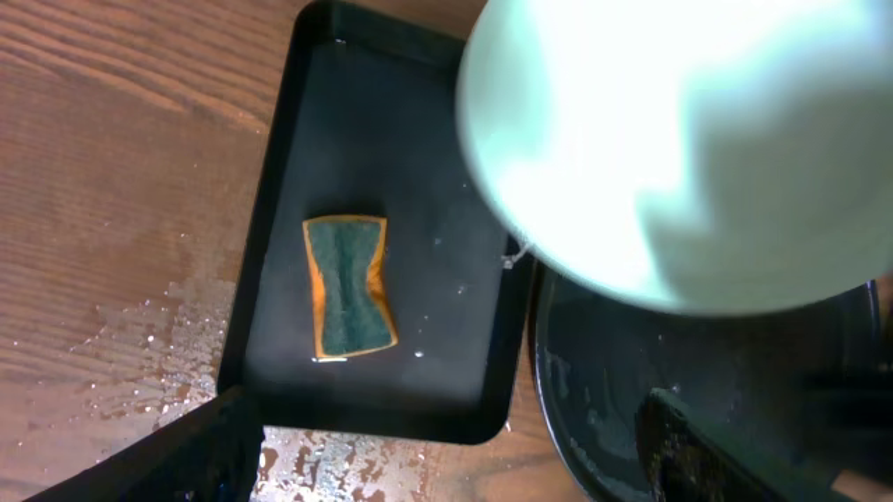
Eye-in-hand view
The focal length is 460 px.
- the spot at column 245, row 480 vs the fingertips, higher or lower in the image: lower
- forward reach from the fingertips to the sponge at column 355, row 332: 17.4 cm
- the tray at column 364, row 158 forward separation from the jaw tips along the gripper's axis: 25.3 cm
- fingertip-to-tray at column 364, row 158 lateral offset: 6.2 cm to the left
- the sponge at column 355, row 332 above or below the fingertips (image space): above
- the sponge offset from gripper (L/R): 6.2 cm to the left
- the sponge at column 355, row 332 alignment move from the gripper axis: 6.2 cm to the left / 10.7 cm down
